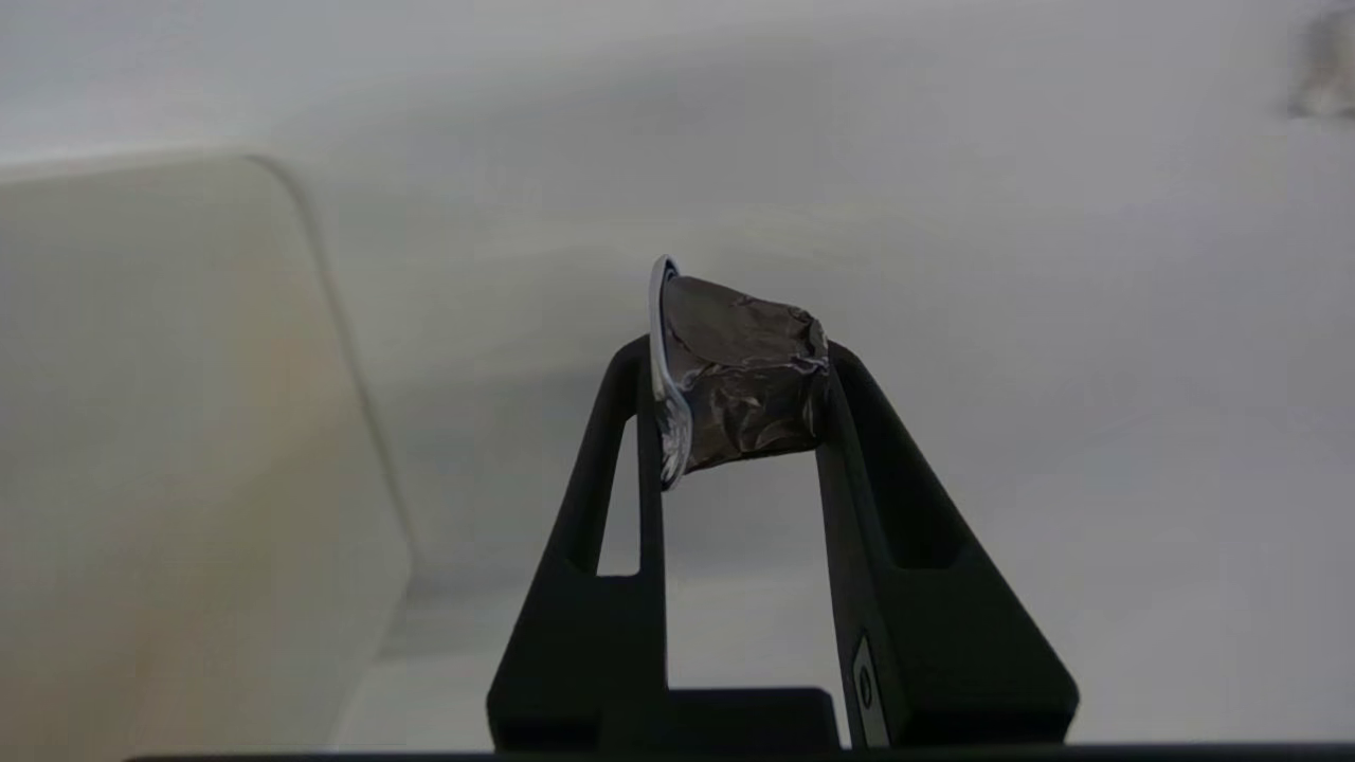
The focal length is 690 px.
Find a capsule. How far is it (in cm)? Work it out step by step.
Location: (740, 386)
Edge pixels: (653, 378), (828, 373)
Size in the image = sqrt((828 - 653)^2 + (378 - 373)^2) = 175 px
Physical size ≈ 2.6 cm
Distance = focal length * physical size / size in the image = 690 * 2.6 / 175 = 10.3 cm
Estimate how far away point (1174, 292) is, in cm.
15.2
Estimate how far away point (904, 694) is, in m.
0.063
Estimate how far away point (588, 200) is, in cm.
14.3
